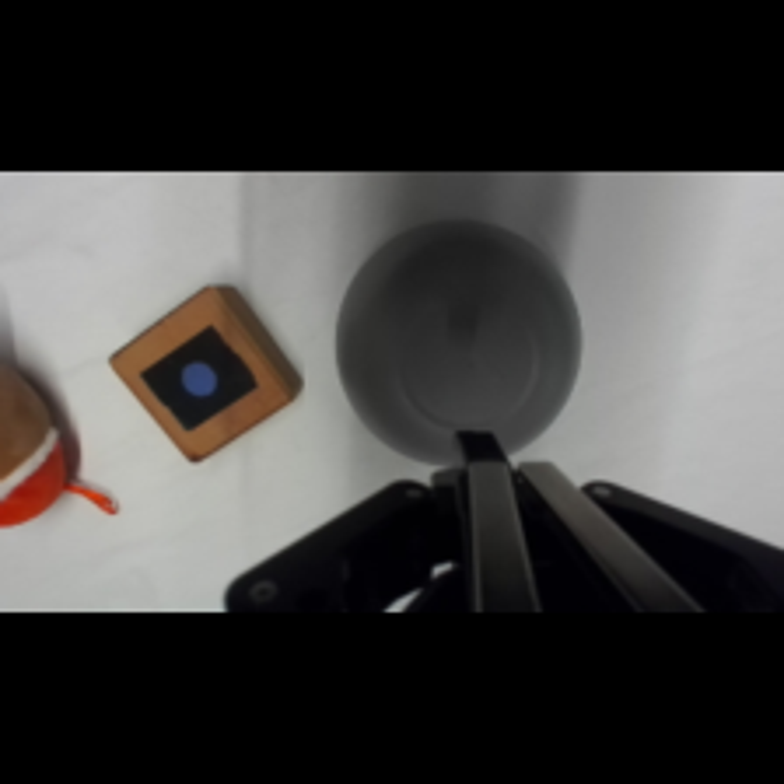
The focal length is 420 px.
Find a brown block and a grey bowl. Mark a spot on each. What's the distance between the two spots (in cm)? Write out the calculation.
Brown block: pixel (243, 362), depth: about 27.8 cm
Grey bowl: pixel (449, 327), depth: about 24.9 cm
Difference in the image plane: about 13.3 cm
Depth difference = 27.8 - 24.9 = 2.9 cm
Total distance = sqrt(difference in the image plane^2 + depth difference^2) = sqrt(13.3^2 + 2.9^2) = 13.6 cm
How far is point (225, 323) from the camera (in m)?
0.272
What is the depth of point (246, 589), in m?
0.083
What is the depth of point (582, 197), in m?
0.291
